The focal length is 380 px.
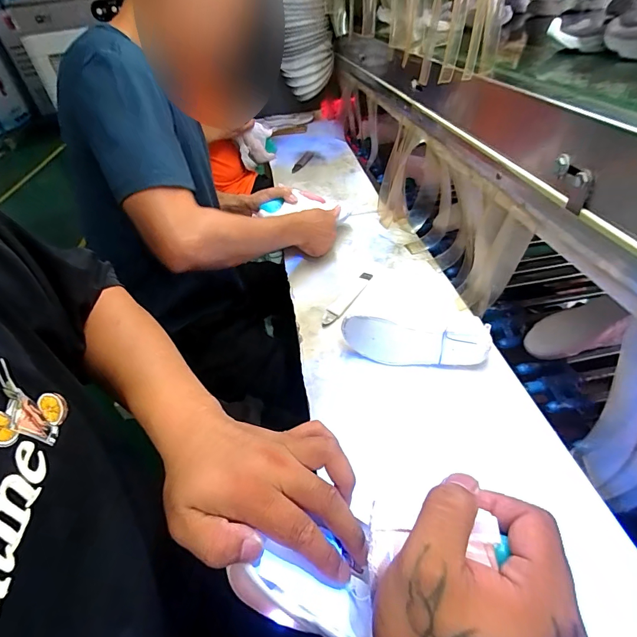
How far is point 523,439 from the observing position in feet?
1.568

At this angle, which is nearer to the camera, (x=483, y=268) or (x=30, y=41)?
(x=483, y=268)

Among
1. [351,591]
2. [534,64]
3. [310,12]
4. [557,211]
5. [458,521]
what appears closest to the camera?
[458,521]

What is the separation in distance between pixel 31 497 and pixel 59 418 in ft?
0.178

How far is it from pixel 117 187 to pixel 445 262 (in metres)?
0.576

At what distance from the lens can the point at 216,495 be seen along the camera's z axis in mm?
257

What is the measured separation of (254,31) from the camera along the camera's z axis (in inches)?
53.93

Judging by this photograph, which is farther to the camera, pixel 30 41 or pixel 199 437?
pixel 30 41

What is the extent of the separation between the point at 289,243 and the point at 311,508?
510mm

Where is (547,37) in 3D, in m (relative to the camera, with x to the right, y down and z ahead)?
(0.365, -0.448, 0.612)

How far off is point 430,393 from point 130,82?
0.592 m

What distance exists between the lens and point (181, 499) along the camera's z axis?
0.852 feet

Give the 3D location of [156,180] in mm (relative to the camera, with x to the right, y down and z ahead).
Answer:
(-229, -194, 541)

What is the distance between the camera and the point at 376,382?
0.563 meters

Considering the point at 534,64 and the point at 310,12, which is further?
the point at 310,12

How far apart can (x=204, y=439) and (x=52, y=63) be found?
6.874 feet

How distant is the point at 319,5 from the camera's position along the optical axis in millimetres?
1289

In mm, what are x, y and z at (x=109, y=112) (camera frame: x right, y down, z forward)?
(-276, -271, 507)

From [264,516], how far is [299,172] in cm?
117.2

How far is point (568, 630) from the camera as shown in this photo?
0.535 ft

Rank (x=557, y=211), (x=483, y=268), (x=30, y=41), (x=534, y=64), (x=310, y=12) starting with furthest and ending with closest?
(x=30, y=41), (x=310, y=12), (x=534, y=64), (x=483, y=268), (x=557, y=211)

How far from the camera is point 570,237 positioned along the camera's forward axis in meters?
0.412

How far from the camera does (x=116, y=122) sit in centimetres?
51.1
